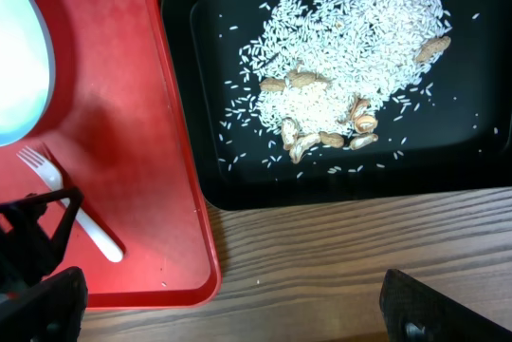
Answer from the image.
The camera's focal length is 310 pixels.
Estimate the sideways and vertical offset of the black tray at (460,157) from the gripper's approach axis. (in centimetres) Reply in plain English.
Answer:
Go 19.3 cm right and 2.7 cm down.
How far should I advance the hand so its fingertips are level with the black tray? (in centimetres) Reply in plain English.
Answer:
About 17.1 cm.
